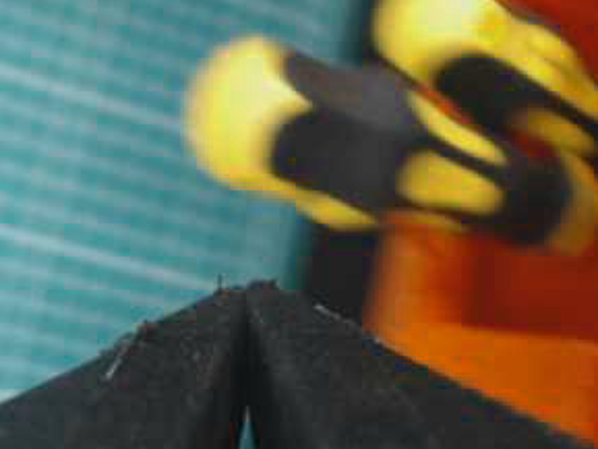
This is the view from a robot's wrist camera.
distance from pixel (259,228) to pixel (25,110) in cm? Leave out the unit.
8.4

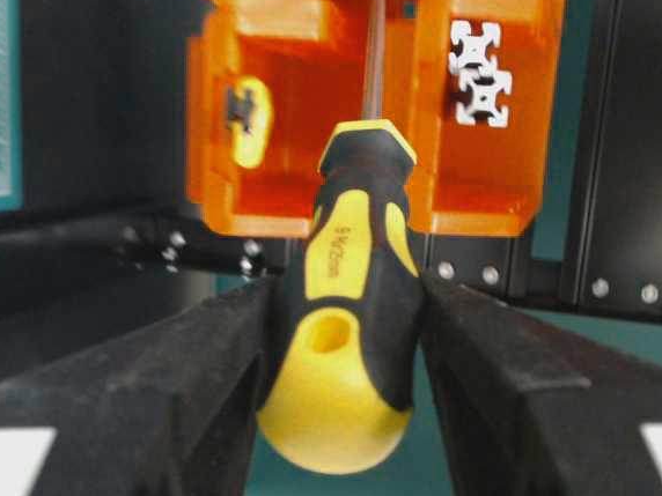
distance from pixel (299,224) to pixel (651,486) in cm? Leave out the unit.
29.9

